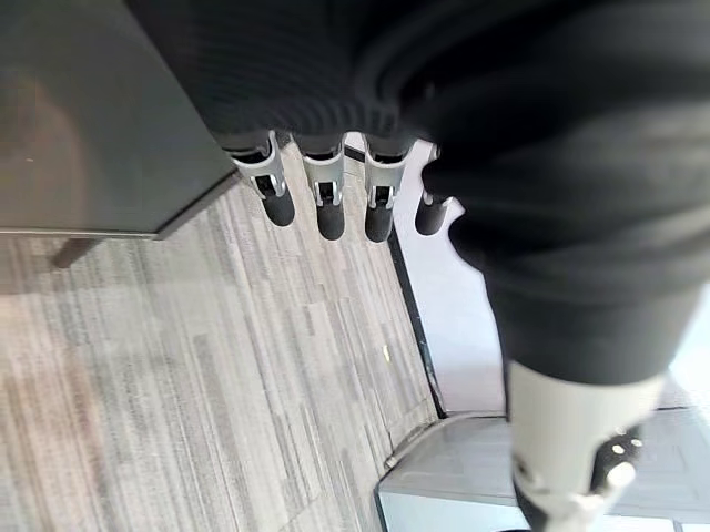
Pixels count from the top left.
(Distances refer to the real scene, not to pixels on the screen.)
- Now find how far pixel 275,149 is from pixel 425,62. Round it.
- 8 cm
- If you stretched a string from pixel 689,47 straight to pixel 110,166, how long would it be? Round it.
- 41 cm
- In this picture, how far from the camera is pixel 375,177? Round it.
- 14 cm
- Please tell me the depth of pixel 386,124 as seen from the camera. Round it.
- 7 cm
